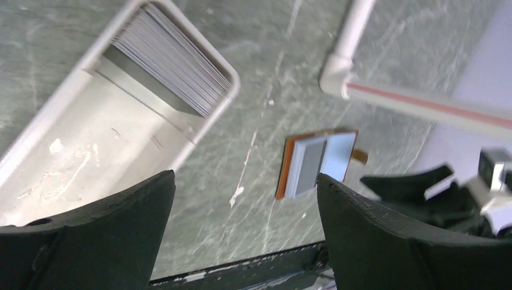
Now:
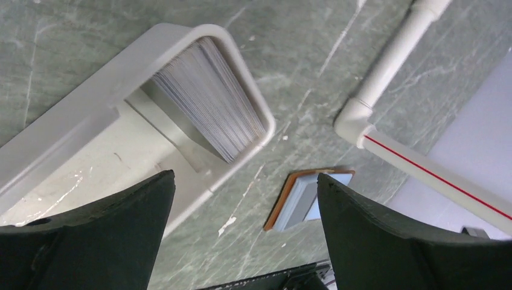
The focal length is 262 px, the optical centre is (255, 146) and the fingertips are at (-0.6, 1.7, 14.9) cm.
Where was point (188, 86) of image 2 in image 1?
[147, 49]
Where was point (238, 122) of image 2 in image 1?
[203, 78]
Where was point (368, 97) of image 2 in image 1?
[344, 49]
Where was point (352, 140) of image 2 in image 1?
[337, 92]
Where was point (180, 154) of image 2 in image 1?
[170, 125]
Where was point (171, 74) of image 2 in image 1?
[129, 40]
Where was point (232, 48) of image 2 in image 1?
[176, 11]
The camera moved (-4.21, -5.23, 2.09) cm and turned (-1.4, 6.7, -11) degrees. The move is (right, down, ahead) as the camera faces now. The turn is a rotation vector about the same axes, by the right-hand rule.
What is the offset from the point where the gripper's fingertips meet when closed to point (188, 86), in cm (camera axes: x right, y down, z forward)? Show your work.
In image 1: (147, 49)
Lens distortion: small
Corrected for the turn = (147, 49) rotated by (1.4, -6.7, 11) degrees = (131, 13)
Disparity in y = 13 − 86 = -73 px
Pixels from centre = 13 − 146 = -133 px
Depth = (focal length × move down − pixels from centre × move ahead) ÷ disparity = (262 × (-5.23) − (-133) × 2.09) ÷ (-73) = (-1370.26 − (-277.97)) ÷ (-73) = -1092.29 ÷ (-73) = 15.0 cm
Right of the camera = (x − centre x) × depth ÷ focal length = (188 − 255) × 15.0 ÷ 262 = -3.8 cm
Down from the camera = (y − centre y) × depth ÷ focal length = (86 − 146) × 15.0 ÷ 262 = -3.4 cm
Offset = (right, down, depth) − fingertips = (-3.8, -3.4, 15.0) − (-0.6, 1.7, 14.9) = (-3.2, -5.1, 0.1) cm
Between the fingers? no
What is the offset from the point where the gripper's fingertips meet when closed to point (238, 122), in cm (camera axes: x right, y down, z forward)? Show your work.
In image 1: (203, 78)
Lens distortion: small
Corrected for the turn = (203, 78) rotated by (1.4, -6.7, 11) degrees = (185, 57)
Disparity in y = 57 − 122 = -65 px
Pixels from centre = 57 − 146 = -89 px
Depth = (focal length × move down − pixels from centre × move ahead) ÷ disparity = (262 × (-5.23) − (-89) × 2.09) ÷ (-65) = (-1370.26 − (-186.01)) ÷ (-65) = -1184.25 ÷ (-65) = 18.2 cm
Right of the camera = (x − centre x) × depth ÷ focal length = (238 − 255) × 18.2 ÷ 262 = -1.2 cm
Down from the camera = (y − centre y) × depth ÷ focal length = (122 − 146) × 18.2 ÷ 262 = -1.7 cm
Offset = (right, down, depth) − fingertips = (-1.2, -1.7, 18.2) − (-0.6, 1.7, 14.9) = (-0.6, -3.4, 3.3) cm
Between the fingers? no
